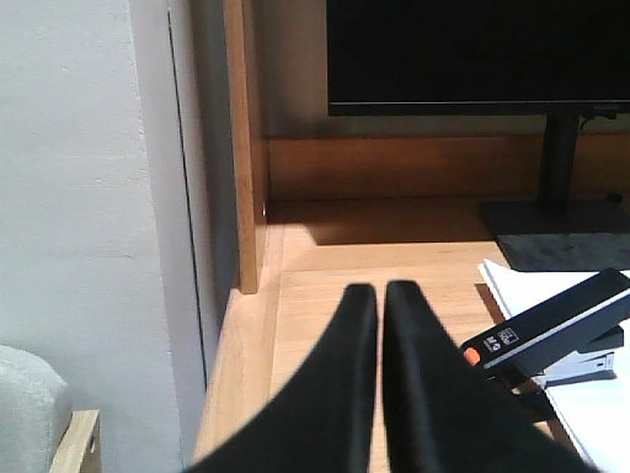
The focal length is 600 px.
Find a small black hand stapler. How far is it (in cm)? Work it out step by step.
Location: (561, 340)
Opposite edges: (541, 303), (580, 380)
Size in pixels = √((580 - 541)² + (380 - 303)²) = 86 px
Real size ≈ 6.2 cm
Distance = focal length · real size / size in pixels = 600 · 6.2 / 86 = 43.3 cm
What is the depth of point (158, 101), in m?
0.511
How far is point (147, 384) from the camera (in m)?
0.566
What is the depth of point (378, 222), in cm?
67.9
